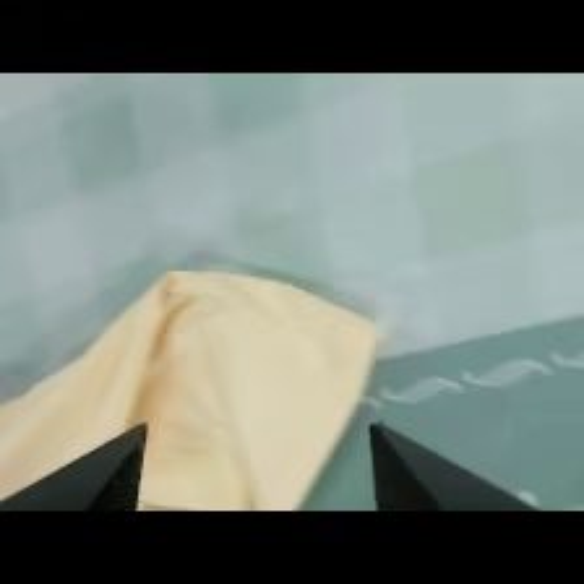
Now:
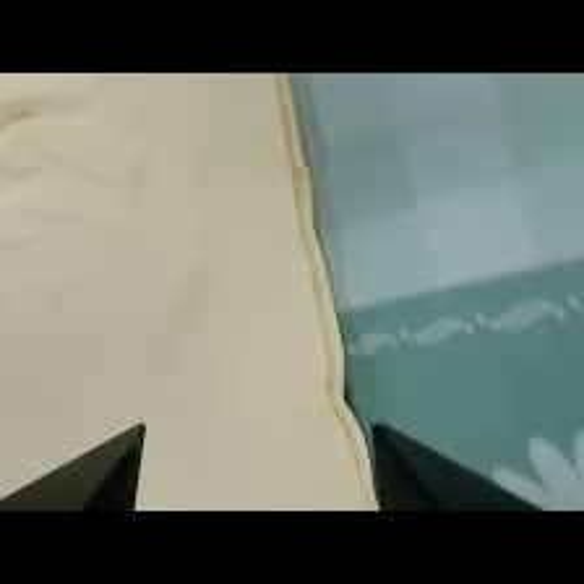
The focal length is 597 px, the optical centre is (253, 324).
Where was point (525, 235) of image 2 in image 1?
[437, 322]
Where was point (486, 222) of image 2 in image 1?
[402, 310]
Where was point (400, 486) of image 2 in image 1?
on the gripper
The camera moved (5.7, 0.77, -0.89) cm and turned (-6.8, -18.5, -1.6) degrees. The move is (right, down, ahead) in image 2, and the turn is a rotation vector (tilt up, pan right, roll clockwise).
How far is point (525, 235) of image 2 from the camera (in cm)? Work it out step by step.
In image 1: (437, 322)
Lens distortion: small
Corrected for the turn = (437, 322) rotated by (6.8, 18.5, 1.6) degrees = (685, 253)
Disparity in x = 685 − 525 = 160 px
Pixels from centre = 685 − 253 = 432 px
Depth = (focal length × move right − pixels from centre × move ahead) ÷ disparity = (597 × 5.7 − 432 × (-0.89)) ÷ 160 = (3402.9 − (-384.48)) ÷ 160 = 3787.38 ÷ 160 = 23.7 cm
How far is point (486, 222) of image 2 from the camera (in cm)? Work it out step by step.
In image 1: (402, 310)
Lens distortion: small
Corrected for the turn = (402, 310) rotated by (6.8, 18.5, 1.6) degrees = (638, 238)
Disparity in x = 638 − 486 = 152 px
Pixels from centre = 638 − 253 = 385 px
Depth = (focal length × move right − pixels from centre × move ahead) ÷ disparity = (597 × 5.7 − 385 × (-0.89)) ÷ 152 = (3402.9 − (-342.65)) ÷ 152 = 3745.55 ÷ 152 = 24.6 cm
